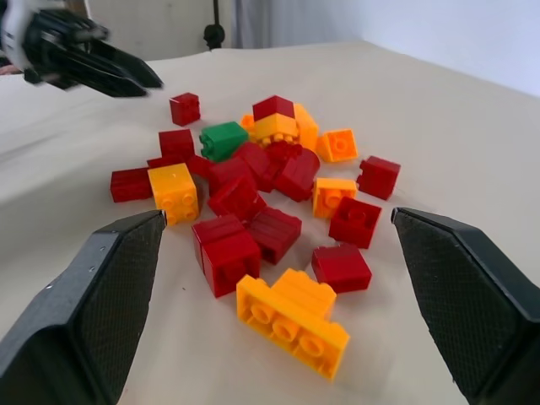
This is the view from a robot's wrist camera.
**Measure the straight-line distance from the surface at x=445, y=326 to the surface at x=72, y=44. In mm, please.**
318 mm or so.

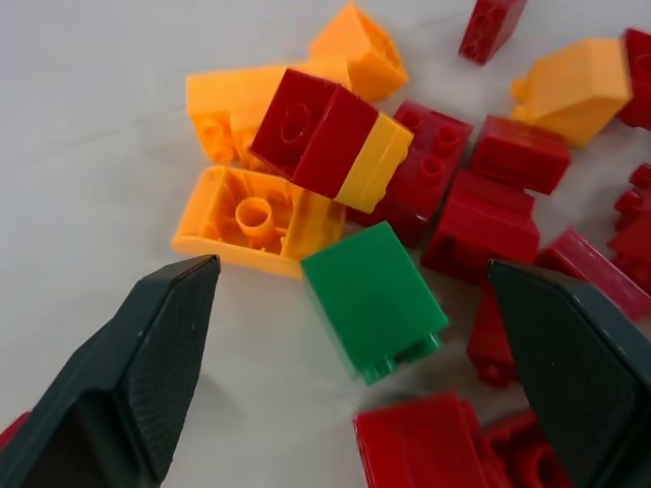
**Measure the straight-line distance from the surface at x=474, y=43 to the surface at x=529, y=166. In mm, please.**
70 mm or so.

